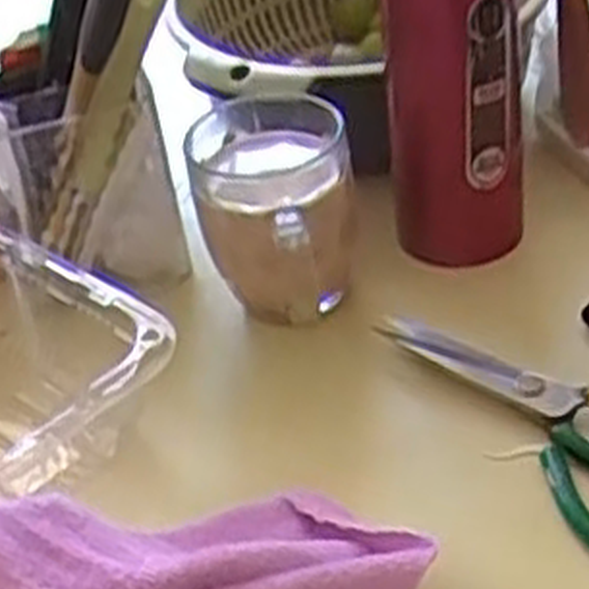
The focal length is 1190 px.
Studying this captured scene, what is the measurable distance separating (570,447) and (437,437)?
61 millimetres

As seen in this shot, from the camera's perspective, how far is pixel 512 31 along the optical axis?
55.8 cm

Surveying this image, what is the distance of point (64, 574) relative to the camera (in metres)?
0.401

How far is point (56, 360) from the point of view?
58.8cm

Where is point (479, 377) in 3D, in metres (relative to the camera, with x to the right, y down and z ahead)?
(0.084, 0.037, 0.535)

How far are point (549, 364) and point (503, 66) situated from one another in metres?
0.143

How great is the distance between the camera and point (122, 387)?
0.513 metres

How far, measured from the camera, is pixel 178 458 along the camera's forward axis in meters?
0.548

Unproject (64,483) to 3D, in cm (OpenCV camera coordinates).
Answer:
(-10.2, 8.5, 53.5)

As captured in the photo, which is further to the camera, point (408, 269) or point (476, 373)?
point (408, 269)

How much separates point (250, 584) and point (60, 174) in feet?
0.807

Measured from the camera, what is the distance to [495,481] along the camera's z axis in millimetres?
500

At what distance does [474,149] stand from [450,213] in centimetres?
4.4

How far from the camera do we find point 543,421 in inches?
20.23

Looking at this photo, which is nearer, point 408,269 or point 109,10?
point 109,10

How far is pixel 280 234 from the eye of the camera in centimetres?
54.2

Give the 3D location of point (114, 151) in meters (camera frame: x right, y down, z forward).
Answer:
(-0.084, -0.066, 0.584)

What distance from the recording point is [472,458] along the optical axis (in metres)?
0.511

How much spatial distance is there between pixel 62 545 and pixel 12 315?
0.234 metres
